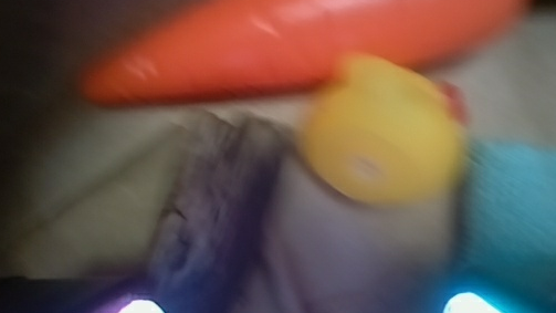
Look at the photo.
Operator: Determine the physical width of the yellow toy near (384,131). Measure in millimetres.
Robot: around 33 millimetres
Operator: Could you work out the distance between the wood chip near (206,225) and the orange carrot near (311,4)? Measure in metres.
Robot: around 0.048 metres
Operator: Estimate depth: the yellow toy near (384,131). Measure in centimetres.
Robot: around 6.4 centimetres
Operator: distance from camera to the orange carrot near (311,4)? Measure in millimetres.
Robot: around 64 millimetres
